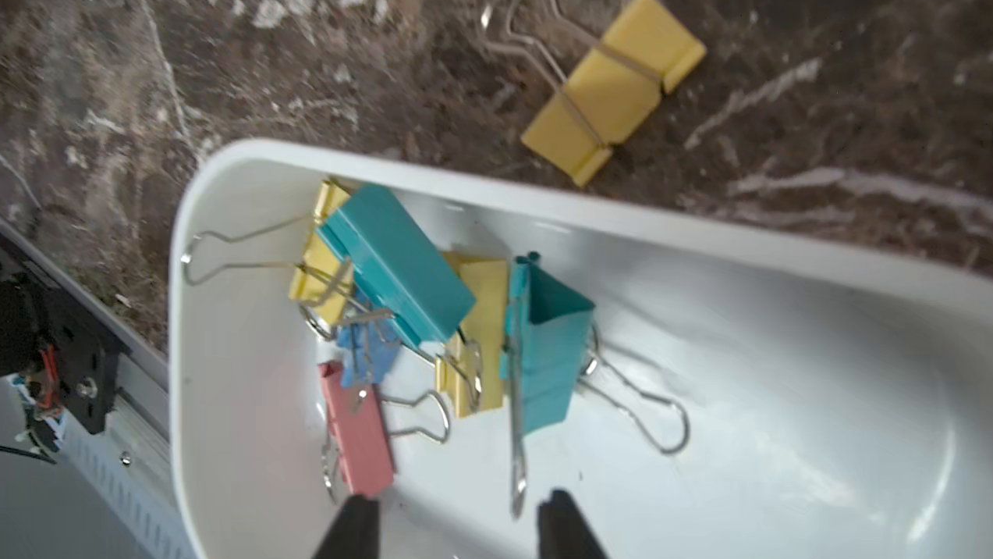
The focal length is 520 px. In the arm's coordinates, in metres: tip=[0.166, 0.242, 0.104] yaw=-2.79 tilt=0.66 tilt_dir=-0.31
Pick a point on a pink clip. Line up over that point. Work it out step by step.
Pink clip: pixel (359, 434)
Going straight down, the gripper lands at: (598, 371)
Gap right in the picture ≈ -0.096 m
Gap up in the picture ≈ -0.040 m
Picture right, in the arm's axes = (cos(yaw), sin(yaw)) = (cos(-2.79), sin(-2.79)) = (-0.939, -0.344)
Picture up, in the arm's axes = (-sin(yaw), cos(yaw)) = (0.344, -0.939)
Move = gap right × picture right + gap up × picture up = -0.096 × (-0.939, -0.344) + (-0.040) × (0.344, -0.939) = (0.076, 0.071) m
New position = tip + move = (0.166, 0.242) + (0.076, 0.071) = (0.242, 0.313) m
Length of the move = √(0.076² + 0.071²) = 0.104 m
Lined up before moving (within 0.02 m)? 0.104 ≥ 0.02, so no
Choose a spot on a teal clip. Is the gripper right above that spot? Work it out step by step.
Teal clip: pixel (406, 278)
Going straight down, the gripper lands at: (598, 371)
Gap right in the picture ≈ -0.048 m
Gap up in the picture ≈ 0.030 m
Picture right, in the arm's axes = (cos(yaw), sin(yaw)) = (cos(-2.79), sin(-2.79)) = (-0.939, -0.344)
Picture up, in the arm's axes = (-sin(yaw), cos(yaw)) = (0.344, -0.939)
Move = gap right × picture right + gap up × picture up = -0.048 × (-0.939, -0.344) + 0.030 × (0.344, -0.939) = (0.055, -0.012) m
New position = tip + move = (0.166, 0.242) + (0.055, -0.012) = (0.221, 0.230) m
Length of the move = √(0.055² + (-0.012)²) = 0.056 m
Lined up (within 0.02 m)? 0.056 ≥ 0.02, so no
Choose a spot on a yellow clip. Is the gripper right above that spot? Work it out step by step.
Yellow clip: pixel (307, 288)
Going straight down, the gripper lands at: (598, 371)
Gap right in the picture ≈ -0.114 m
Gap up in the picture ≈ 0.017 m
Picture right, in the arm's axes = (cos(yaw), sin(yaw)) = (cos(-2.79), sin(-2.79)) = (-0.939, -0.344)
Picture up, in the arm's axes = (-sin(yaw), cos(yaw)) = (0.344, -0.939)
Move = gap right × picture right + gap up × picture up = -0.114 × (-0.939, -0.344) + 0.017 × (0.344, -0.939) = (0.113, 0.023) m
New position = tip + move = (0.166, 0.242) + (0.113, 0.023) = (0.279, 0.265) m
Length of the move = √(0.113² + 0.023²) = 0.115 m
Lined up (within 0.02 m)? 0.115 ≥ 0.02, so no
